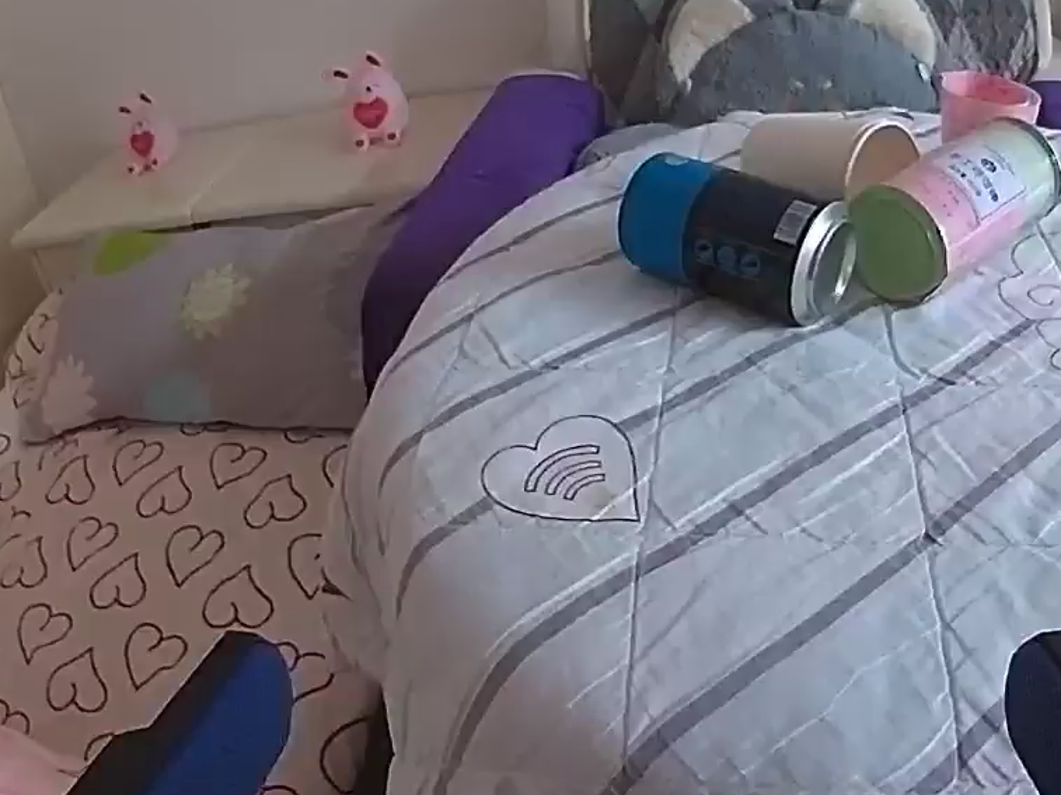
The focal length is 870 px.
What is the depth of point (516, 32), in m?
1.423
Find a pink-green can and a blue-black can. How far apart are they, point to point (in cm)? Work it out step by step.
Pink-green can: at (969, 198), depth ≈ 41.0 cm
Blue-black can: at (750, 241), depth ≈ 40.8 cm
Gap in the image plane ≈ 11.7 cm
Depth gap = 41.0 − 40.8 = 0.2 cm
Total distance = √(gap in the image plane² + depth gap²) = √(11.7² + 0.2²) = 11.7 cm
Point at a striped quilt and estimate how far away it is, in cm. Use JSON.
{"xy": [688, 590], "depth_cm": 30.4}
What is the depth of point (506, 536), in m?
0.333
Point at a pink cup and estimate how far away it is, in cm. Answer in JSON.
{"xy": [1000, 90], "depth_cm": 52.2}
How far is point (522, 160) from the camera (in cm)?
98.4
